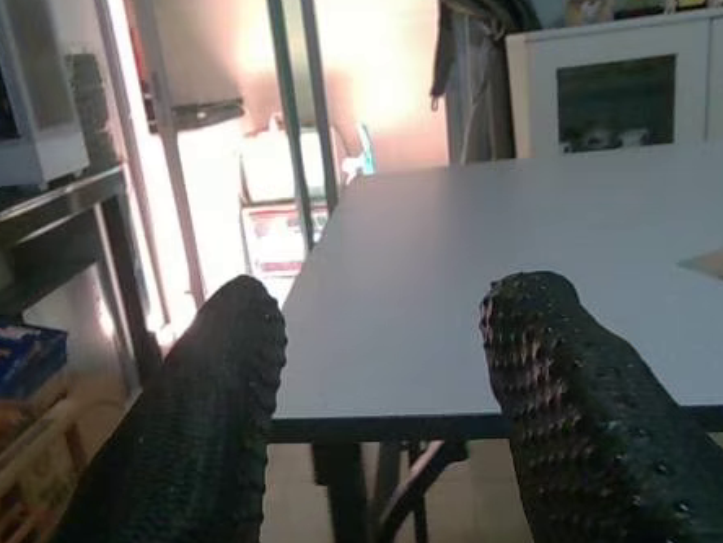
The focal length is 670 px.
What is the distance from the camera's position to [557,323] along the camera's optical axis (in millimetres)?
83

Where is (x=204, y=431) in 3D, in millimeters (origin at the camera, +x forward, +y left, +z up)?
(64, 15, -16)

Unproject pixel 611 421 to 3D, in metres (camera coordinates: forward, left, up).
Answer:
(0.066, -0.024, -0.015)

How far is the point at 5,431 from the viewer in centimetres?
85.7

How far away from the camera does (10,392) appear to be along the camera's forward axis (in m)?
1.050

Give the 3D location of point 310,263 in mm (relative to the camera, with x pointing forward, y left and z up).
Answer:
(650, 52, 8)

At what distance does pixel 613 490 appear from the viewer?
2.48 inches

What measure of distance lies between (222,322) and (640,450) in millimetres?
50

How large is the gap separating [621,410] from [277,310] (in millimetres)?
52

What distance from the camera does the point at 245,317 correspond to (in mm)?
87

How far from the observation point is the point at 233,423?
6.7 centimetres

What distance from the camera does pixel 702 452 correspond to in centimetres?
6.2

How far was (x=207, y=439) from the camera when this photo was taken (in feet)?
0.208

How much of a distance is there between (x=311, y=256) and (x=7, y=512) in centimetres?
56.2

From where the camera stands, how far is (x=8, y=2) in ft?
3.988

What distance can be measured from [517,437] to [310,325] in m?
0.426
